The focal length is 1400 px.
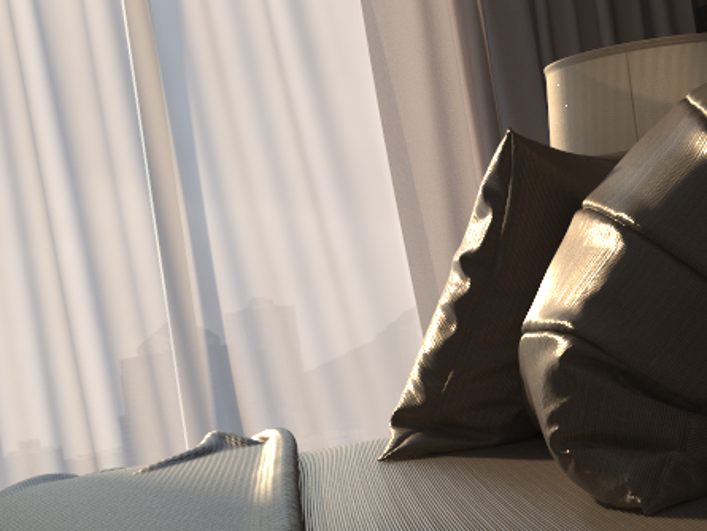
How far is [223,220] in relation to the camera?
3.87 metres

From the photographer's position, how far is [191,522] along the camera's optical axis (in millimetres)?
1356

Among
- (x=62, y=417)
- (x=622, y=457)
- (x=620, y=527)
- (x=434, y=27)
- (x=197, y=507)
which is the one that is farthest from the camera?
(x=434, y=27)

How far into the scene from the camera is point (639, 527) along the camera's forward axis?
108 cm

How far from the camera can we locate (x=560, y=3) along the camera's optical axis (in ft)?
13.3

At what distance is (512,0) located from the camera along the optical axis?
3.99 m

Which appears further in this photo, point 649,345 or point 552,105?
point 552,105

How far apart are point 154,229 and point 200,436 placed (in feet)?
1.89

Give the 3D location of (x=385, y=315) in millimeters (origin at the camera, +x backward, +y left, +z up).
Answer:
(-3959, -92, -142)

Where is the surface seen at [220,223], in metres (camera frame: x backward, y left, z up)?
(-3.88, 0.36, 0.11)

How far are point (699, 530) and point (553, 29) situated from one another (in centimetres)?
317

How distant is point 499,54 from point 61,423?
1.59m

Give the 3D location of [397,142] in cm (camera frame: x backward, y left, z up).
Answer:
(-395, -13, 35)

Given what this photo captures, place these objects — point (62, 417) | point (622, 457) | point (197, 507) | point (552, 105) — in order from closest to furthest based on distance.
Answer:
point (622, 457) < point (197, 507) < point (552, 105) < point (62, 417)

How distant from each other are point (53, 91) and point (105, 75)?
0.49 ft

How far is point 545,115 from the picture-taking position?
3.97 m

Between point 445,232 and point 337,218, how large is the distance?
12.1 inches

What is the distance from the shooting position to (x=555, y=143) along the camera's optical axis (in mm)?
2894

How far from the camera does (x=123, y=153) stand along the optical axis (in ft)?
12.7

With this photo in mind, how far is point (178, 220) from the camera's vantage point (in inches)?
149

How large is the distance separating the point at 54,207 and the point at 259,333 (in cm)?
64

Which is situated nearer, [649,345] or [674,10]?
[649,345]

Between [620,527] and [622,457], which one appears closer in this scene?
[620,527]
